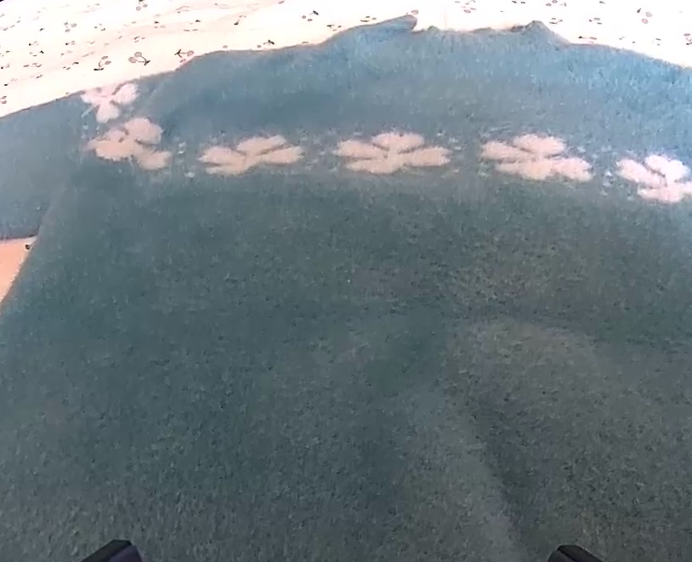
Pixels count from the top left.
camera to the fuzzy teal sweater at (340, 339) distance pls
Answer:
22.1 cm
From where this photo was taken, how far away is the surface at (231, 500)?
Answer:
17.6 cm
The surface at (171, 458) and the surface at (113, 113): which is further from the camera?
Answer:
The surface at (113, 113)
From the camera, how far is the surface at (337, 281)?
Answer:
24.4 cm
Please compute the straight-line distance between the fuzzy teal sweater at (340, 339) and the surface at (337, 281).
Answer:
3.1 cm
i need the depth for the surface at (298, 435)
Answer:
19.1 cm
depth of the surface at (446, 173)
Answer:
29.8 cm
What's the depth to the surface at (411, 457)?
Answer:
18.3 cm
